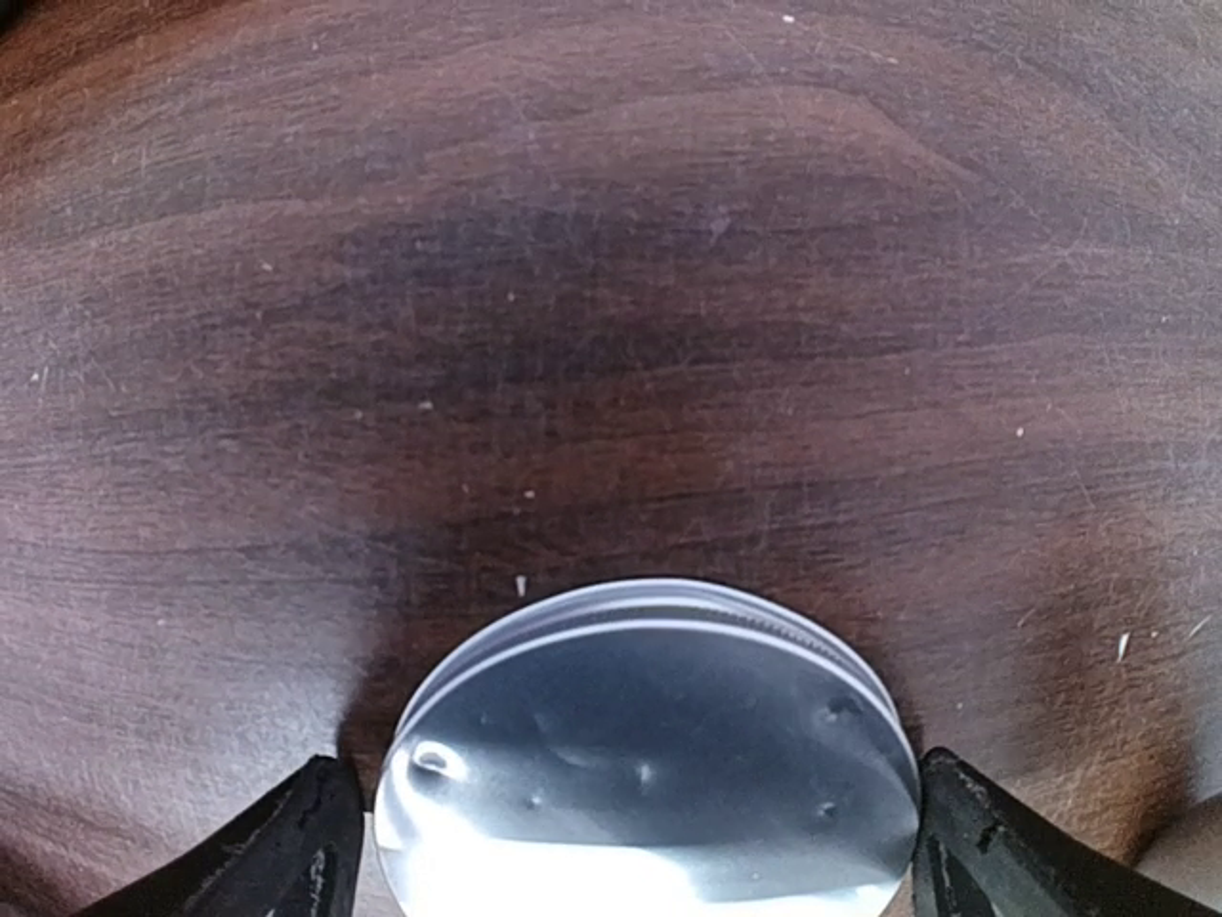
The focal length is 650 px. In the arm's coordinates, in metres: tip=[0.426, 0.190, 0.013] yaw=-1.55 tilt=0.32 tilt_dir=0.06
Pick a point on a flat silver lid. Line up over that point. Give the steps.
Flat silver lid: at (650, 767)
Where the gripper would land: (630, 801)
Gap right in the image ~ 0.002 m
Gap up in the image ~ 0.015 m
Image right, in the arm's axes = (cos(yaw), sin(yaw)) = (cos(-1.55), sin(-1.55)) = (0.021, -1.000)
Image up, in the arm's axes = (-sin(yaw), cos(yaw)) = (1.000, 0.021)
Move = gap right * image right + gap up * image up = 0.002 * (0.021, -1.000) + 0.015 * (1.000, 0.021) = (0.015, -0.002) m
Goal = tip + move = (0.426, 0.190) + (0.015, -0.002) = (0.441, 0.188) m
Length of the move = sqrt(0.015**2 + (-0.002)**2) = 0.015 m
Lined up already (within 0.02 m)? 0.015 < 0.02, so yes
